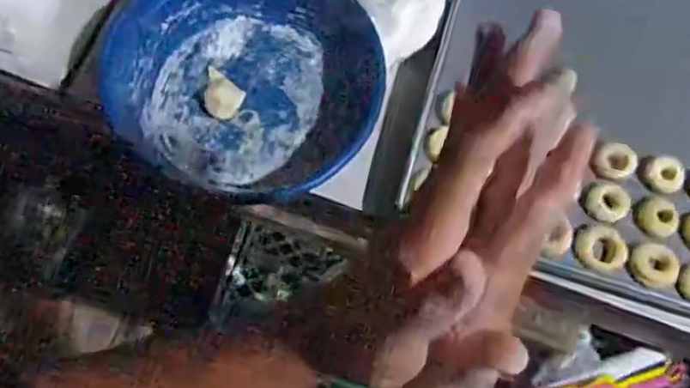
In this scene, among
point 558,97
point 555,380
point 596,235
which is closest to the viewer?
point 558,97

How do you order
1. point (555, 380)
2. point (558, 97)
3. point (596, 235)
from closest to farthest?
point (558, 97) → point (596, 235) → point (555, 380)

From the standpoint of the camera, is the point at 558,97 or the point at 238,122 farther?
the point at 238,122

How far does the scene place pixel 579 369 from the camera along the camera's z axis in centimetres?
76.8

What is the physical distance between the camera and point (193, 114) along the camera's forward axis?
635mm

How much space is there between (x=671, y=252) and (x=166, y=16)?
0.566m

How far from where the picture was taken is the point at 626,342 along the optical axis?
2.479 ft

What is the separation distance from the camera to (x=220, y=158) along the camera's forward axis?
63.4 centimetres

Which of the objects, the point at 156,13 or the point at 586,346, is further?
the point at 586,346

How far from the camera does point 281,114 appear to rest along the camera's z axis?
25.59 inches

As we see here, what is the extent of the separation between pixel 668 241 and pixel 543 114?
0.486 m

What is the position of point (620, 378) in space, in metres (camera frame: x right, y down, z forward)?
(0.331, 0.222, 0.747)

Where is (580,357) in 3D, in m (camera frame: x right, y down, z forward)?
(0.291, 0.202, 0.771)

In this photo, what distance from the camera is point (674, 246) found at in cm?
63.5

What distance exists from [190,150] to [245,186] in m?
0.066

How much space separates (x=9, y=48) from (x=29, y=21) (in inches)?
1.41

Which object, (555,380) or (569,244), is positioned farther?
(555,380)

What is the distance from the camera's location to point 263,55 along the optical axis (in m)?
0.666

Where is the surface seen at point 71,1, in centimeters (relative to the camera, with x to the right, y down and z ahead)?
(-29.7, -20.9, 67.7)

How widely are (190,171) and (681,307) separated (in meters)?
0.520

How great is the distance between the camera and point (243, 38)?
0.672 metres

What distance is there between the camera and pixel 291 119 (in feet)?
2.130

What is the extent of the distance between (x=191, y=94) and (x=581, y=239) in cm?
42.8
